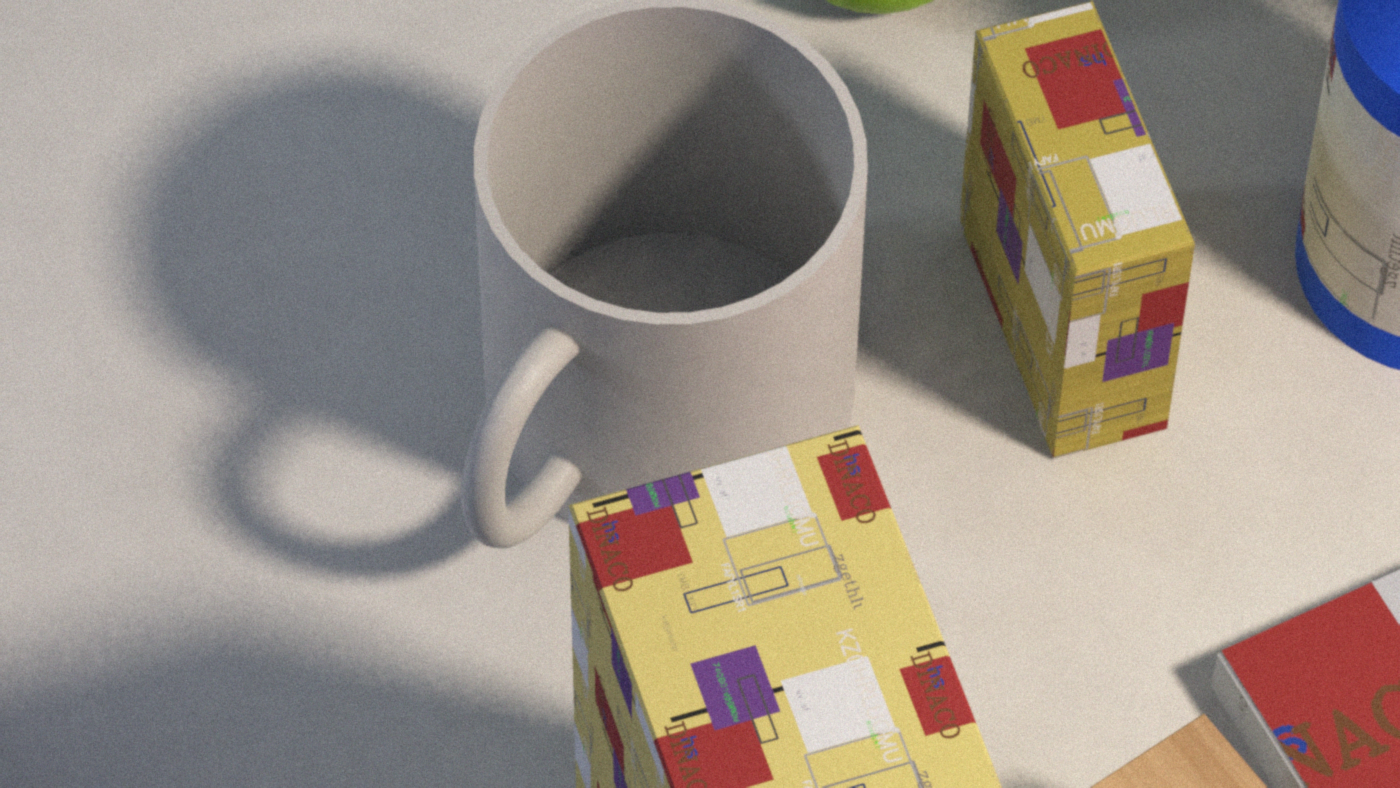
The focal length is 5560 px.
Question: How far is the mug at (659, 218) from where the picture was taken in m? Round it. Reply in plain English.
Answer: 1.4 m or so.

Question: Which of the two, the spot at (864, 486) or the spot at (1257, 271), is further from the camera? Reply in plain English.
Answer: It's the spot at (1257, 271).

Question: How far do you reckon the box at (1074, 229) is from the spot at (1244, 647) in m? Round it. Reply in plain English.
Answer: Around 0.1 m.

